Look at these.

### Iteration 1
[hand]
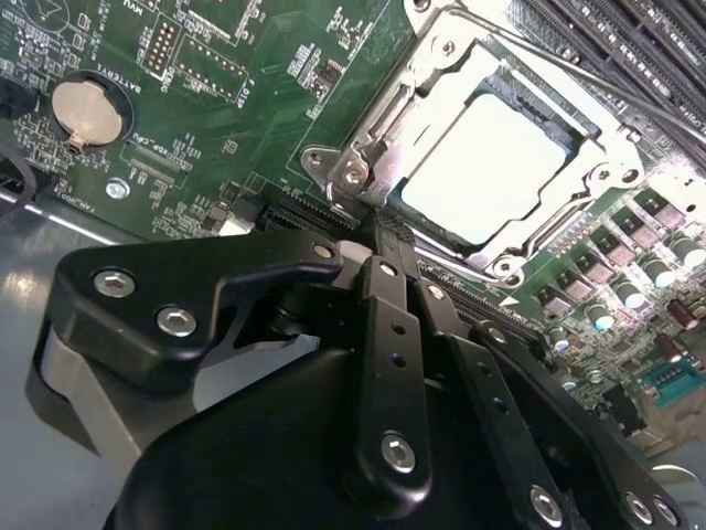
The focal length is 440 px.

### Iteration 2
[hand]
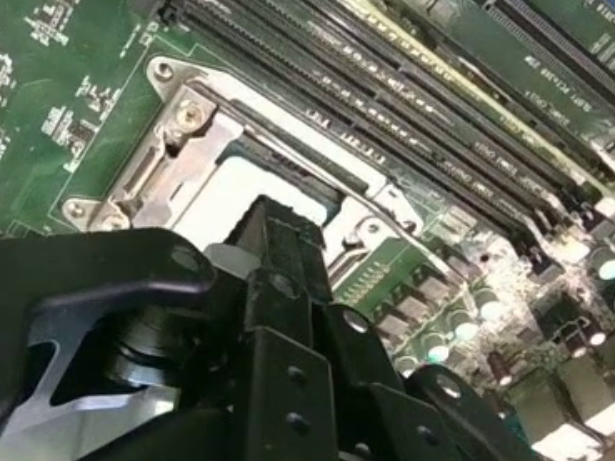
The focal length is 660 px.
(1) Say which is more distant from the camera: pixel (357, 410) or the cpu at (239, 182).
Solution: The cpu at (239, 182)
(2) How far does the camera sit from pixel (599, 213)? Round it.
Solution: 21 cm
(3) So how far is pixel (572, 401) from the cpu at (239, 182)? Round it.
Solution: 16 cm
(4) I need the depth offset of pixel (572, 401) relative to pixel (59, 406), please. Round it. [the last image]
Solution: 16 cm
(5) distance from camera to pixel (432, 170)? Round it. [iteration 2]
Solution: 21 cm
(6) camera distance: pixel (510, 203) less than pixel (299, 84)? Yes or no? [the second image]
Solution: No
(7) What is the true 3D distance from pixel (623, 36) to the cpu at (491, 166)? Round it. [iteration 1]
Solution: 5 cm
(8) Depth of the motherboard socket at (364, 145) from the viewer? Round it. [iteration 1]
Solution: 14 cm
